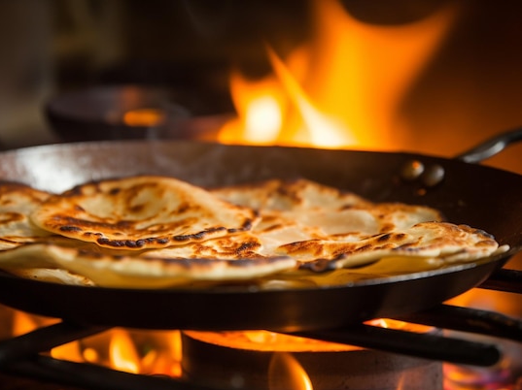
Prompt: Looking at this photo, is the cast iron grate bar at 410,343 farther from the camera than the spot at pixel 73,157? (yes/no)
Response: No

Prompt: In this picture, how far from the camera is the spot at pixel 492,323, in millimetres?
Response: 626 millimetres

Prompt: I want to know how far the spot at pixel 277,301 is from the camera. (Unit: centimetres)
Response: 61.2 centimetres

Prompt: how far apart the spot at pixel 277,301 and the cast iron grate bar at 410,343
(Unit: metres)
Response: 0.071 metres

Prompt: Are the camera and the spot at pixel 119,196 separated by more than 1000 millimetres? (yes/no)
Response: No

